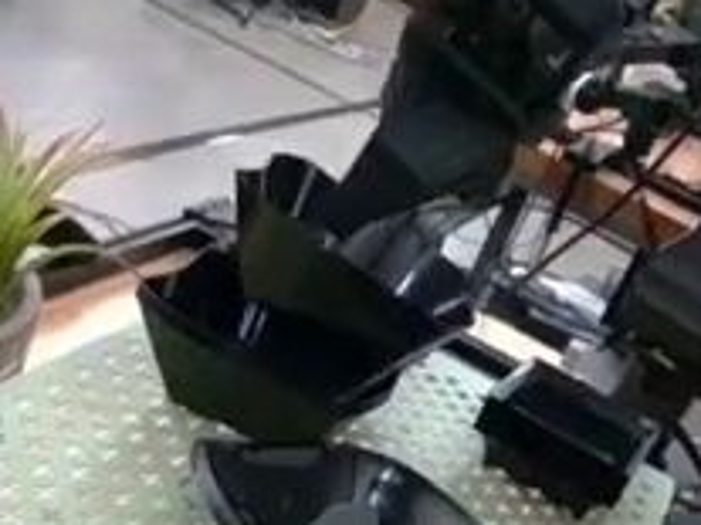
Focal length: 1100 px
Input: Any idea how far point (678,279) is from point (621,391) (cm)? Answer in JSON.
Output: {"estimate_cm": 9.3}
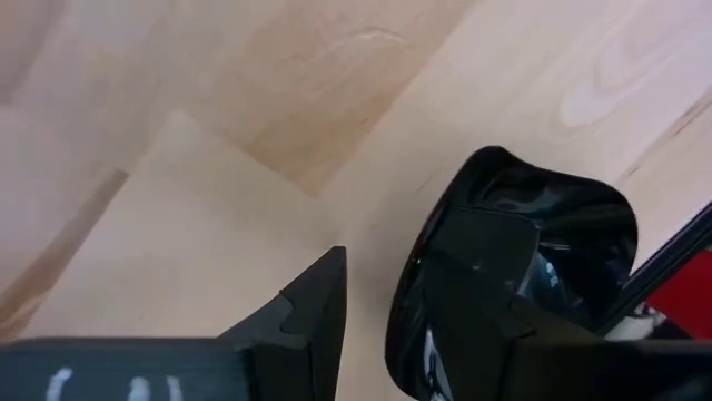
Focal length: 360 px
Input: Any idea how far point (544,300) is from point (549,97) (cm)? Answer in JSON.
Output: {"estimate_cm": 6.9}
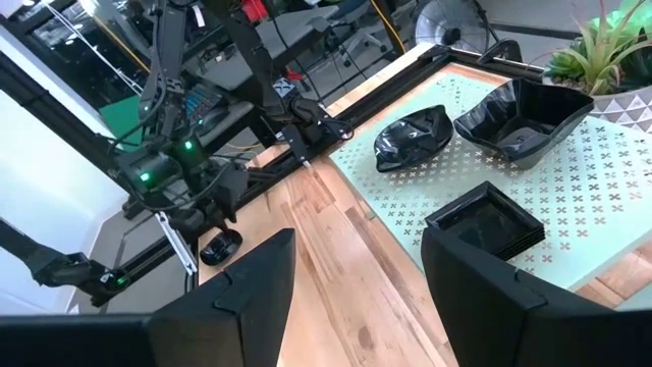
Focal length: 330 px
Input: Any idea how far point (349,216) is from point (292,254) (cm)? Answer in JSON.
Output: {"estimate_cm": 47.8}
